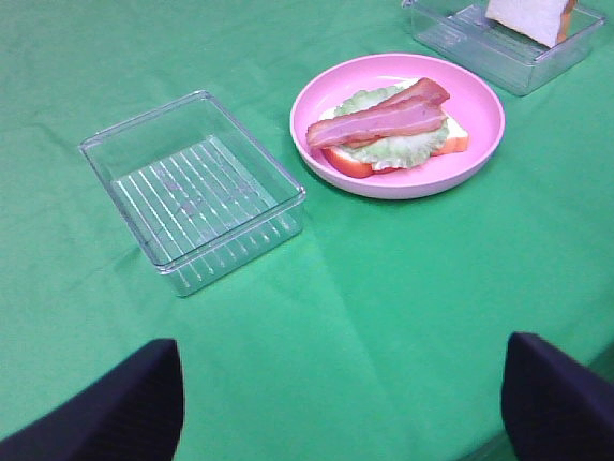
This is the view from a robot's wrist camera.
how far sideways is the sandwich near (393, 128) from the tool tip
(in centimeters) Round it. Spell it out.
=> right by six centimetres
